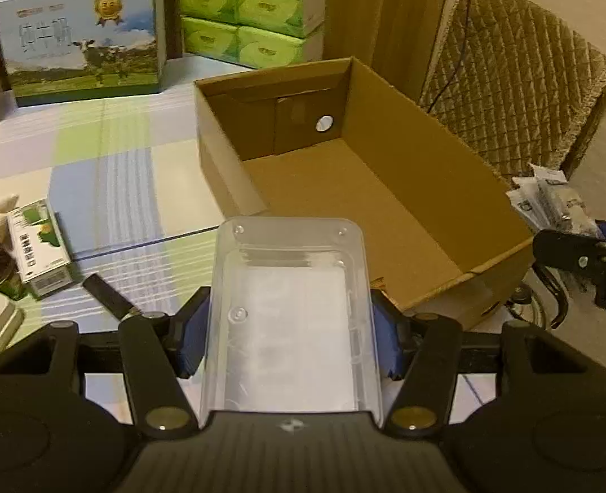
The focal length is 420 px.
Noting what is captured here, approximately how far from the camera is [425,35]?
94.9 cm

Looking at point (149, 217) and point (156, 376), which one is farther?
point (149, 217)

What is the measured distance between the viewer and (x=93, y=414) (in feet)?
0.195

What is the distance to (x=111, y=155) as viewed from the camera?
52.7 cm

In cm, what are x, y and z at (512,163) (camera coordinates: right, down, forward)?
(43.7, -16.1, 78.8)

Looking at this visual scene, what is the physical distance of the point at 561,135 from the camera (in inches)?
25.99

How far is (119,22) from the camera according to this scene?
527 mm

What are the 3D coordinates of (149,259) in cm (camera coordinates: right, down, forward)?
(-16.2, 1.6, 42.5)

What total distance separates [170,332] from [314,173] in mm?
448

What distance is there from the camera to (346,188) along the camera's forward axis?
525 millimetres

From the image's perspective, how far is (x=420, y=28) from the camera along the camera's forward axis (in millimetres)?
925

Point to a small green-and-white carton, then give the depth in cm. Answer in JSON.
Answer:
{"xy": [38, 248], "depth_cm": 37.4}

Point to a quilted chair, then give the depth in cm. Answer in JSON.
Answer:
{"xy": [518, 79], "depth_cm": 72.3}

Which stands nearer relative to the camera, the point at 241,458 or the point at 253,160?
the point at 241,458

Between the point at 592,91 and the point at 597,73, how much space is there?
0.036 metres

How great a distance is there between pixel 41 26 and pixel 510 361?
70.3 cm

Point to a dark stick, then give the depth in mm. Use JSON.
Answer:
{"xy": [105, 290], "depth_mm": 384}

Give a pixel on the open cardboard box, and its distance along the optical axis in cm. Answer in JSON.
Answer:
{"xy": [393, 198], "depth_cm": 51.9}

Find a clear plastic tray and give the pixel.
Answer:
(288, 310)

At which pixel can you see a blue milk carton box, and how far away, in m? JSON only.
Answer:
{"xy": [83, 36], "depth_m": 0.528}

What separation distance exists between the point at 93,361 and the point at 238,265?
0.064 meters

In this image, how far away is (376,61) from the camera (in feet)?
3.085

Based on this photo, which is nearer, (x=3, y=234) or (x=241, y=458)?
(x=241, y=458)
